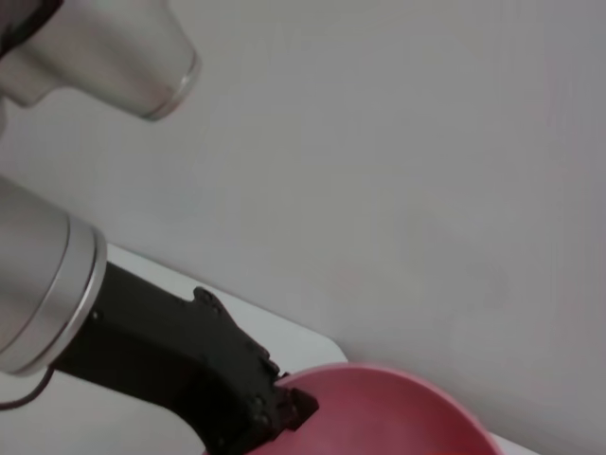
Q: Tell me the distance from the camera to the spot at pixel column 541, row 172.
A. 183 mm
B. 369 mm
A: B
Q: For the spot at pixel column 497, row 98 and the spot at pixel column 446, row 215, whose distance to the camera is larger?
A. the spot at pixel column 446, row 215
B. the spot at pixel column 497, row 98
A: A
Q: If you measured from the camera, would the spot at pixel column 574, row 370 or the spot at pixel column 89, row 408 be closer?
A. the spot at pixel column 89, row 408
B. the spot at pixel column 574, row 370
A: B
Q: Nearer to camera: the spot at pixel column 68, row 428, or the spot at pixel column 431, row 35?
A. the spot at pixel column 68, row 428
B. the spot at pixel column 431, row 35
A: B
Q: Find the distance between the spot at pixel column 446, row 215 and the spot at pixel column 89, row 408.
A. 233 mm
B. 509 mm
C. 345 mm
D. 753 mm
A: C
